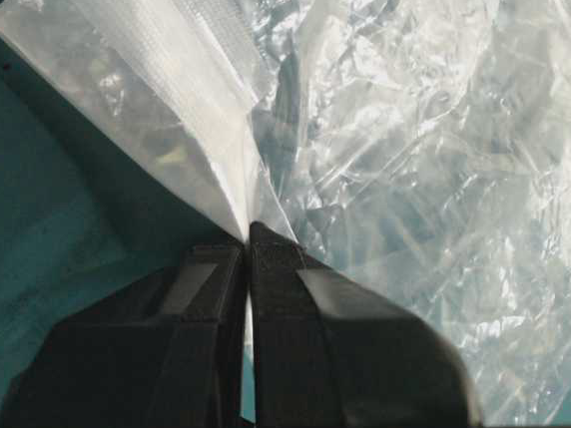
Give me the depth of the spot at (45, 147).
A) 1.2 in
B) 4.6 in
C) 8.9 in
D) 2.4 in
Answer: B)
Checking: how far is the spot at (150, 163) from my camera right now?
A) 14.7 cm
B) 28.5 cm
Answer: A)
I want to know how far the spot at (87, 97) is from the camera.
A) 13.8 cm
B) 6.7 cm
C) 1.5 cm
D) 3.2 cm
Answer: A)
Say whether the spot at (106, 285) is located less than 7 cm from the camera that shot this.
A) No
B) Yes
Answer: A)
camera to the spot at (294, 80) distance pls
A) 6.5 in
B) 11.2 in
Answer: A)
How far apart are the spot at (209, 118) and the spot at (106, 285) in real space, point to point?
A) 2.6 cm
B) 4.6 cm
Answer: B)
